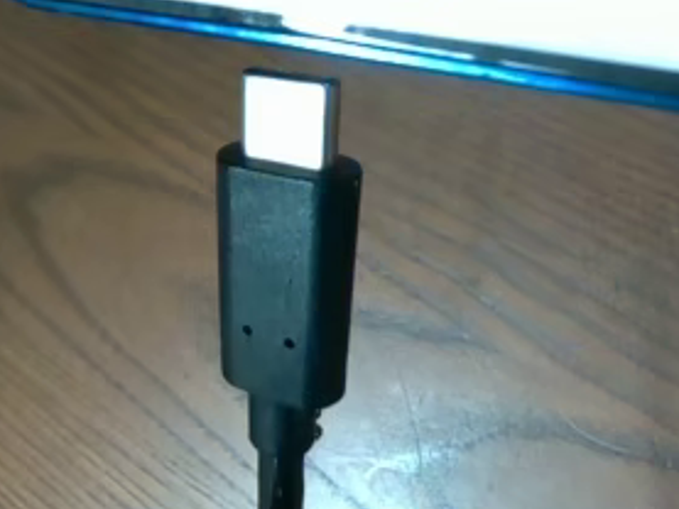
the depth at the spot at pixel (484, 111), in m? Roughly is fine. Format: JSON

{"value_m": 0.27}

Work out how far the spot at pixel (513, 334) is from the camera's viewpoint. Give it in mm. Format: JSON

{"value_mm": 262}

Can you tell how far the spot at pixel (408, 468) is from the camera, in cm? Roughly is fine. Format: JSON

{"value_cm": 27}

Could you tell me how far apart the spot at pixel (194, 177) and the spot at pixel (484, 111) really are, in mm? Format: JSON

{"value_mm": 111}

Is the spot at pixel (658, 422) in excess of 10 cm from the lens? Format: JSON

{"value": true}

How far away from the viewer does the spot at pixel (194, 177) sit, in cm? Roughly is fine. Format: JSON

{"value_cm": 31}

